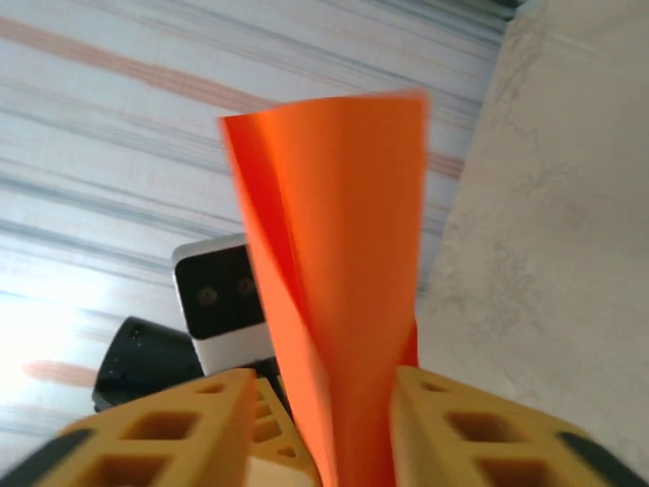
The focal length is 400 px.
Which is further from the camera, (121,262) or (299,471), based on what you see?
(121,262)

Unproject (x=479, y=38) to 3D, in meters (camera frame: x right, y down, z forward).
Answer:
(0.261, -0.337, 0.659)

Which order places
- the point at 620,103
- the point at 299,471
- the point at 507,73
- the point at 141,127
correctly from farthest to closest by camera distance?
the point at 141,127, the point at 507,73, the point at 620,103, the point at 299,471

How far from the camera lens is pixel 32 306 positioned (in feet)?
2.165

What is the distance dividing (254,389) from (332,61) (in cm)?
64.1

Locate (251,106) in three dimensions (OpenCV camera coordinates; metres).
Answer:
(-0.113, -0.217, 0.642)

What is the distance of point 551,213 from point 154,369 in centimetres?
39.5

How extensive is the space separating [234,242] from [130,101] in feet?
1.820

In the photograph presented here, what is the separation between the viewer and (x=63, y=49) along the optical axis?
0.602 metres

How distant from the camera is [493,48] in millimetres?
664

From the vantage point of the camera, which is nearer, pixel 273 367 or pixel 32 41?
pixel 273 367

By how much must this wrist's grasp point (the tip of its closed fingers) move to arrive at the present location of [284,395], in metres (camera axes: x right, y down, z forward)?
(-0.017, 0.032, 0.075)

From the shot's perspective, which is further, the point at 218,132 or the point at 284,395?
the point at 218,132

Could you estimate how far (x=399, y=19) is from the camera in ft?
2.110

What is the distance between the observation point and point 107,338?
681 mm

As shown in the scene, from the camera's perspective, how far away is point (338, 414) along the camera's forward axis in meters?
0.090

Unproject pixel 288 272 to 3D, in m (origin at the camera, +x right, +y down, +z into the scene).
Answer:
(-0.007, 0.007, 0.088)

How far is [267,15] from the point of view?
0.622 metres

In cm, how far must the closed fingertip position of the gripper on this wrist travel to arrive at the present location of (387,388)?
1.5

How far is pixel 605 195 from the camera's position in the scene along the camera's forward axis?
1.150 ft

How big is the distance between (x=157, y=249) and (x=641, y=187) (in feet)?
2.087

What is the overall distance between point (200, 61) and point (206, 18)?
64 millimetres

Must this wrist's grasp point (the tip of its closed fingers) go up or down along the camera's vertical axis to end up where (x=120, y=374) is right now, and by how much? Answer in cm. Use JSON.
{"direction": "down", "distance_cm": 4.6}

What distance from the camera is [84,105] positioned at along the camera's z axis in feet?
2.025

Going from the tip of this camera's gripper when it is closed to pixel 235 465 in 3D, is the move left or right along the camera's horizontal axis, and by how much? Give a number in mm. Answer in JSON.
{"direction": "left", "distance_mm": 17}

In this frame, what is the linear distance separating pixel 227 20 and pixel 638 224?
0.599m

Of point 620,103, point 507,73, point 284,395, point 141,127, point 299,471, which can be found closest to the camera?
point 299,471
